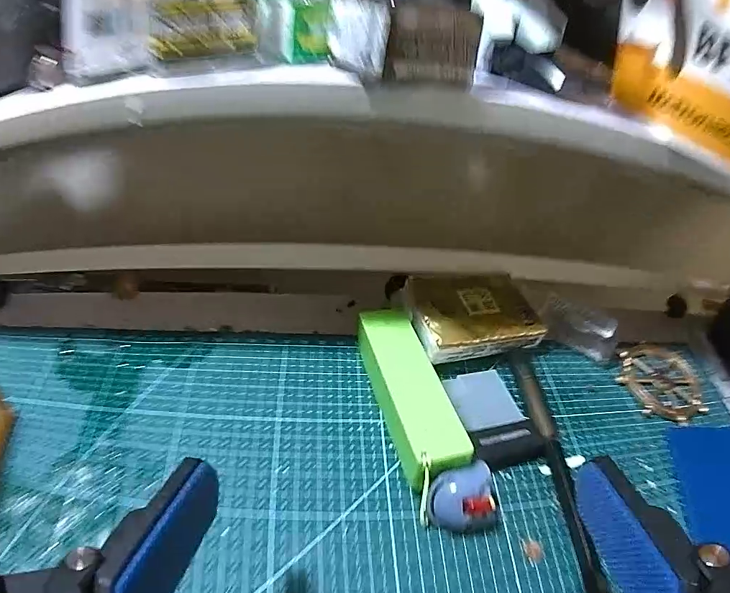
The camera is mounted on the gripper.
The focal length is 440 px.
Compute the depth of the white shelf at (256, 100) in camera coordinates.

5.9 inches

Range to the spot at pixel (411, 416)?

7.1 inches

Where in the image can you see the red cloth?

not found

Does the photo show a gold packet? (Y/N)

Y

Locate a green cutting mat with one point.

(256, 431)

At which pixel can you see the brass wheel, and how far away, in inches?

(662, 381), 9.1 inches

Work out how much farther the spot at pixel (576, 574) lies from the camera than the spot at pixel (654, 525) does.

3.1 inches

